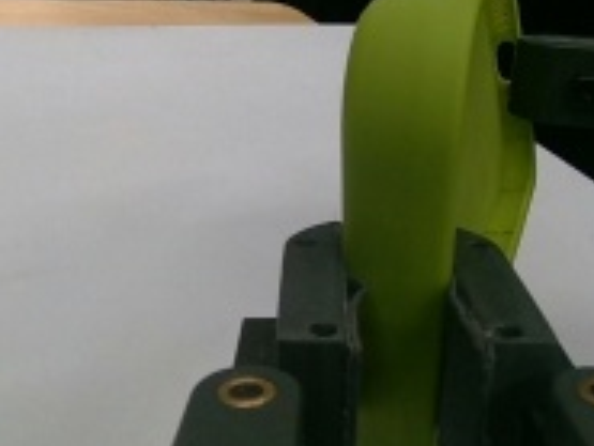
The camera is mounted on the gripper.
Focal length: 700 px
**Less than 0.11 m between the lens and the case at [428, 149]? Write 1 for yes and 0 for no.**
1

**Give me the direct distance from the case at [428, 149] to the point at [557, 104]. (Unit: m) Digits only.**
0.140

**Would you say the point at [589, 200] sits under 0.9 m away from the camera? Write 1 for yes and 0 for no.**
1

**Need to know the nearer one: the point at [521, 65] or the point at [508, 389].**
point at [508, 389]

